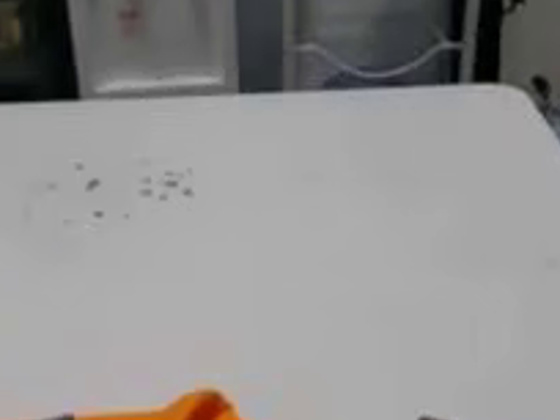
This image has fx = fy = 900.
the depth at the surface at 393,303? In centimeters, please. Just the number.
50.5

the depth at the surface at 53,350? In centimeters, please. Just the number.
47.3

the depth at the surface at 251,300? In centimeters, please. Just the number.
50.9

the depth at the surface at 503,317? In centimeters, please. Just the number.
49.4

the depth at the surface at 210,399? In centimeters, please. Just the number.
40.0

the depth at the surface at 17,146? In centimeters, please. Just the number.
68.2

